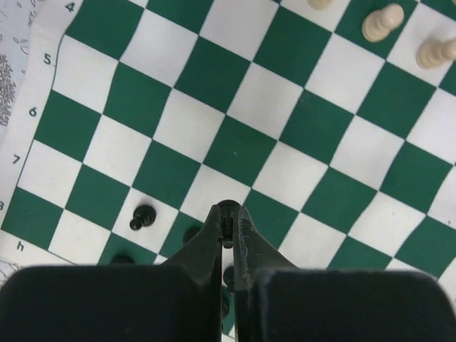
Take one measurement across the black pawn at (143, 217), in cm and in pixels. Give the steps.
Real size ≈ 1.7 cm
Edge pixels: (139, 229), (148, 205)
Size in the image = sqrt((148 - 139)^2 + (229 - 205)^2) = 26 px
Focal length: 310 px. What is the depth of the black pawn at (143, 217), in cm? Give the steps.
Depth = focal length * real size / size in the image = 310 * 1.7 / 26 = 20.3 cm
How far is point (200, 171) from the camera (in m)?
0.208
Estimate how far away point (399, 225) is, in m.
0.209
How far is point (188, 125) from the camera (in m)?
0.202
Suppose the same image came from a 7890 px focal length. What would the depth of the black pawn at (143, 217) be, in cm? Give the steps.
Depth = focal length * real size / size in the image = 7890 * 1.7 / 26 = 515.9 cm
